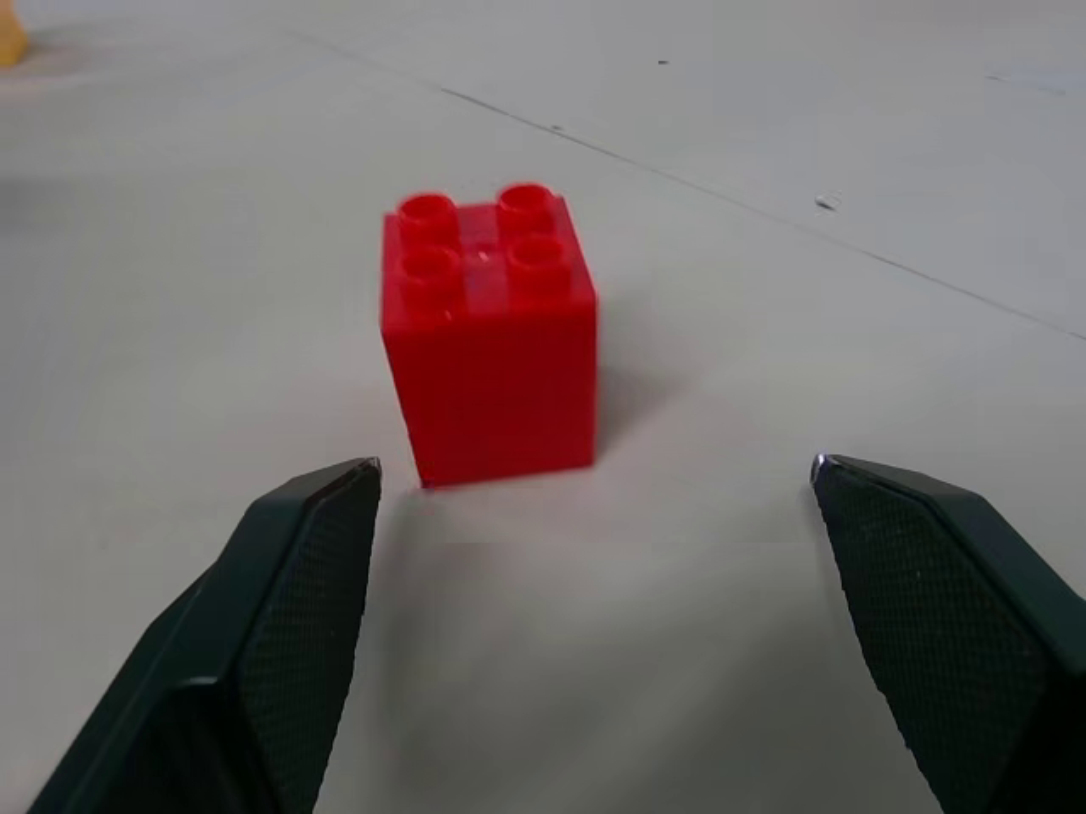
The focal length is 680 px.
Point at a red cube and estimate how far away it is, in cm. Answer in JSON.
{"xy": [489, 336], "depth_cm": 9.2}
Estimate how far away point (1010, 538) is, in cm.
6.9
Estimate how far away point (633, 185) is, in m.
0.182
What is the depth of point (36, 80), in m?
0.255
